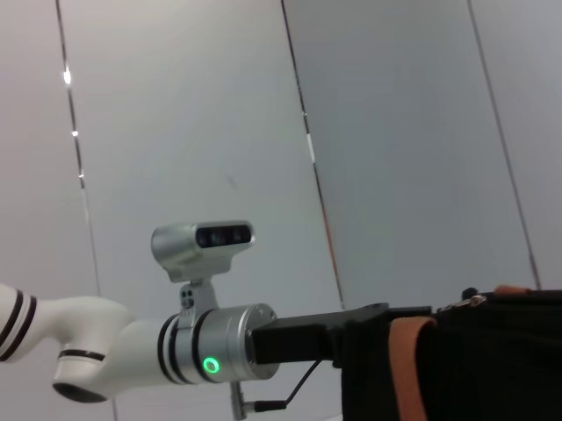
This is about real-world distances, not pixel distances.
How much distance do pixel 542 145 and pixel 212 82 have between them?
21.80 inches

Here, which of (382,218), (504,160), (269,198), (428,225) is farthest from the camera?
(269,198)

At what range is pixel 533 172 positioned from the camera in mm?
591

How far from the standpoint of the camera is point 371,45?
2.646ft

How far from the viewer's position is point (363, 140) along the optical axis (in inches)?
33.34

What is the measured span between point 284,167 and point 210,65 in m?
0.218

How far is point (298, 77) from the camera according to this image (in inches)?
39.07

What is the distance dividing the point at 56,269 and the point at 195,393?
27.5 cm

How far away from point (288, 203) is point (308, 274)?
0.425ft

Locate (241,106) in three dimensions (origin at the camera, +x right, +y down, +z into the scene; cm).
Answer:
(-7.9, -18.6, 93.8)

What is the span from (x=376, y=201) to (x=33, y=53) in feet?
1.891

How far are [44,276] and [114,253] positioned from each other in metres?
0.099

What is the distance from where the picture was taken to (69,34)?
2.803ft

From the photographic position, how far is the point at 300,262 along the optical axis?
92.4 cm

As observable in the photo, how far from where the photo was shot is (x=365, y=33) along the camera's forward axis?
816 millimetres

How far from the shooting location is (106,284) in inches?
31.22

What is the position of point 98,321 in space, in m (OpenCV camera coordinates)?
(-0.151, 0.089, 0.432)

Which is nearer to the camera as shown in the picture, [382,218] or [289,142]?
[382,218]

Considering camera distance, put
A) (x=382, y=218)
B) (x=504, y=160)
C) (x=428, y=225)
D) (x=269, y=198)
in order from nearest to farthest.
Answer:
(x=504, y=160)
(x=428, y=225)
(x=382, y=218)
(x=269, y=198)

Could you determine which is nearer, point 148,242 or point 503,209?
point 503,209

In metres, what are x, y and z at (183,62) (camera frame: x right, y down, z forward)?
(-0.176, -0.255, 0.913)

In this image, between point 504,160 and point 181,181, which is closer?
point 504,160

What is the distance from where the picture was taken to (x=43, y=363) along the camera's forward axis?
28.70 inches
